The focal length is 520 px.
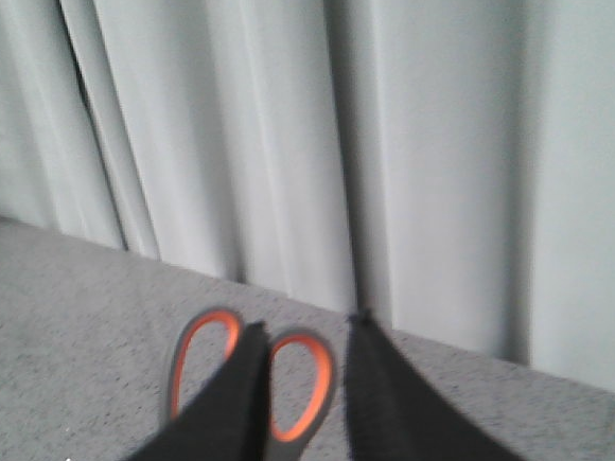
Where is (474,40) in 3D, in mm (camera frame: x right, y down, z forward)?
(114, -129, 352)

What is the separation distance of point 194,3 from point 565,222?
374 millimetres

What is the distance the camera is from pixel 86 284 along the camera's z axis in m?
0.59

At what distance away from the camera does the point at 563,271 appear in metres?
0.37

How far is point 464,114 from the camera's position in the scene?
1.215ft

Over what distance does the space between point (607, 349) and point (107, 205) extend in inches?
21.85

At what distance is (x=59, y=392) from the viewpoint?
0.43 metres

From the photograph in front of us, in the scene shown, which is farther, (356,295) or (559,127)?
(356,295)

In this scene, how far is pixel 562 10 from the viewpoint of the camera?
12.24 inches

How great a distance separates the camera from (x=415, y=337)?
0.45 metres

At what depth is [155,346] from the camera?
478 mm

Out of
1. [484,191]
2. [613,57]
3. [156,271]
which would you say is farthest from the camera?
[156,271]

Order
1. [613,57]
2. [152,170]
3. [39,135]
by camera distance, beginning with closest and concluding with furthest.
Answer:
[613,57] → [152,170] → [39,135]

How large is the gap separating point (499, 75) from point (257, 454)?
0.34 metres

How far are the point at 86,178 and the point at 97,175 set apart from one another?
1.5 centimetres

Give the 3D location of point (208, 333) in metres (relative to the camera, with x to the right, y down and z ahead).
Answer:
(-0.092, 0.096, 0.487)

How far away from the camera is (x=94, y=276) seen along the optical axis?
61.1cm

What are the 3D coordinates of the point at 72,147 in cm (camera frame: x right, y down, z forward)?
(-28.3, -10.0, 62.9)

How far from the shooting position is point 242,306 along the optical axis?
1.708 feet

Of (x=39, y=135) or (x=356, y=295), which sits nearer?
(x=356, y=295)

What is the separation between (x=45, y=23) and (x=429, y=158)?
453mm

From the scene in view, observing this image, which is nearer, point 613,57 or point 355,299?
point 613,57

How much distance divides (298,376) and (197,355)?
0.10 metres
